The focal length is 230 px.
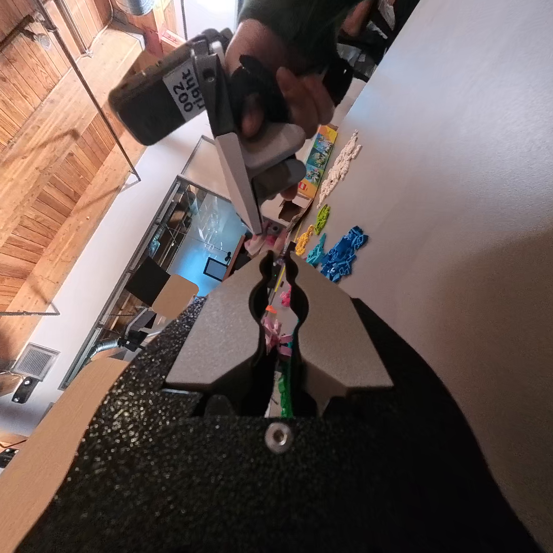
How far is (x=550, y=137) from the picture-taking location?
0.119 m

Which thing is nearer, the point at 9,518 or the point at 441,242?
the point at 441,242

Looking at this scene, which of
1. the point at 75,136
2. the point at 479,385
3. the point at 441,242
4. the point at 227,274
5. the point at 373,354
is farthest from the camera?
the point at 75,136

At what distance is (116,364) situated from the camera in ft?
1.954

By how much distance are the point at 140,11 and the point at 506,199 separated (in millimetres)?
3614

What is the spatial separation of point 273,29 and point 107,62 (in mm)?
4146

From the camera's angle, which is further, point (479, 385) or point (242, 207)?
point (242, 207)

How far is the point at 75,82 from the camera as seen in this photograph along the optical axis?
8.790 feet

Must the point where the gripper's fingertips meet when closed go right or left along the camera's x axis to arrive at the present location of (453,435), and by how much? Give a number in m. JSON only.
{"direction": "right", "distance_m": 0.041}

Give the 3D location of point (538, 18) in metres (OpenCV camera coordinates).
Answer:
(0.180, -0.177, 0.159)

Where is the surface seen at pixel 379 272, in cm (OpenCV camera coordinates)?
(9.4, -0.4, 21.3)

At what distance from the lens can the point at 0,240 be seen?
7.626ft

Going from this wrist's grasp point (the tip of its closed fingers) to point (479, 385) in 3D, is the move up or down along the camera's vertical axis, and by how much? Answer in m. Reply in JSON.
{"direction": "down", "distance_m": 0.064}

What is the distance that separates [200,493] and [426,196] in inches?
9.17

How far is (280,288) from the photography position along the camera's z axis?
1.985ft

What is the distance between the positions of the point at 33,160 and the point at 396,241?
145.58 inches

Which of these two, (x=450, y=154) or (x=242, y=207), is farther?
(x=450, y=154)

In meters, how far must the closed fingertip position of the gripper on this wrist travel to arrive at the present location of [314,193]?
0.565

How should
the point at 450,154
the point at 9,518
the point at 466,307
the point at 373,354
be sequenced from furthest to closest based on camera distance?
1. the point at 9,518
2. the point at 450,154
3. the point at 466,307
4. the point at 373,354

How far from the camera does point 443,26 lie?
0.994 feet

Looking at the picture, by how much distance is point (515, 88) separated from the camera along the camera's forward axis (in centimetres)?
15.4

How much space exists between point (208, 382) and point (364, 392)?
4.2cm

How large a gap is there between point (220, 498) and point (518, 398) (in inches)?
4.57

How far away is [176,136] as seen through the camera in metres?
4.237

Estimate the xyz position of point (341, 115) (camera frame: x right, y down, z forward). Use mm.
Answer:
(1083, -2678, 3869)

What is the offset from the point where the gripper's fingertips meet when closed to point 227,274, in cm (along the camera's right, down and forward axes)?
(-38.9, -0.2, 167.5)

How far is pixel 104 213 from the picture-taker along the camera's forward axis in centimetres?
368.1
